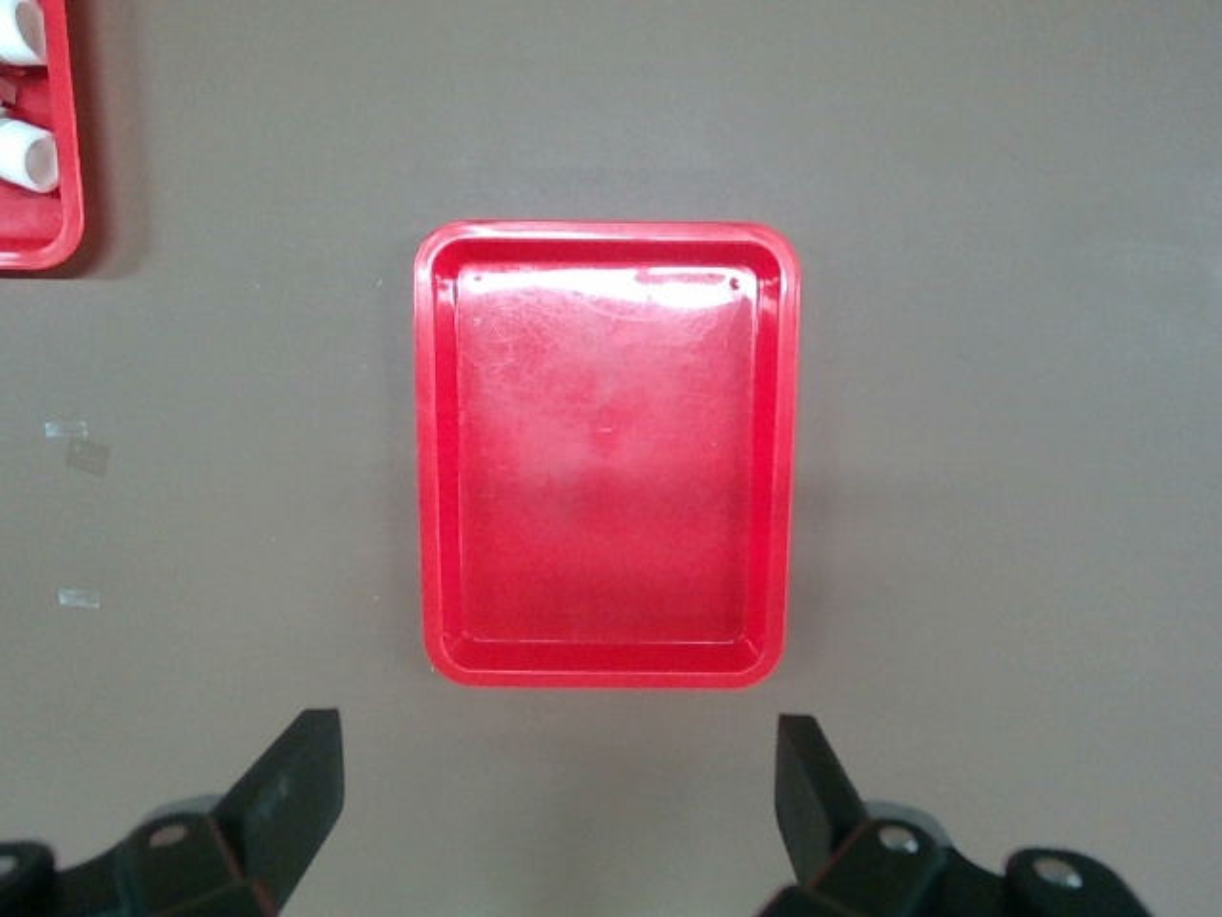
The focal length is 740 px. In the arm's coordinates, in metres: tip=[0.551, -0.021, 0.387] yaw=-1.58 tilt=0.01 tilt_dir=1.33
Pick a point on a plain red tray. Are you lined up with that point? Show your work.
Plain red tray: at (606, 459)
Going straight down, the gripper lands at: (601, 482)
Offset right in the picture ≈ 0.004 m
Offset up in the picture ≈ 0.017 m
Picture right, in the arm's axes = (cos(yaw), sin(yaw)) = (cos(-1.58), sin(-1.58)) = (-0.009, -1.000)
Picture up, in the arm's axes = (-sin(yaw), cos(yaw)) = (1.000, -0.009)
Move = offset right * picture right + offset up * picture up = 0.004 * (-0.009, -1.000) + 0.017 * (1.000, -0.009) = (0.017, -0.004) m
Goal = tip + move = (0.551, -0.021) + (0.017, -0.004) = (0.568, -0.025) m
Distance to move = sqrt(0.017^2 + (-0.004)^2) = 0.017 m
Lined up (within 0.02 m)? 0.017 < 0.02, so yes
